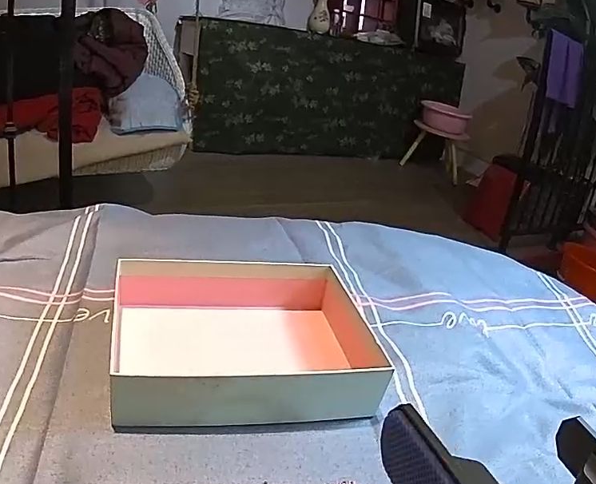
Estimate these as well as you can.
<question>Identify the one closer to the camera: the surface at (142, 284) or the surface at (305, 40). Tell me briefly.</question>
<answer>It looks like the surface at (142, 284) is nearer.</answer>
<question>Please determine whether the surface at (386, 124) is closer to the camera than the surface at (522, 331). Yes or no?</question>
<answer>No.</answer>
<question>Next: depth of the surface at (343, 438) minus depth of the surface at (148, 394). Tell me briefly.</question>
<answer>Something like 1.7 inches.</answer>
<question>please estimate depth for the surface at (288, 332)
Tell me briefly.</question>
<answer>Around 17.2 inches.</answer>
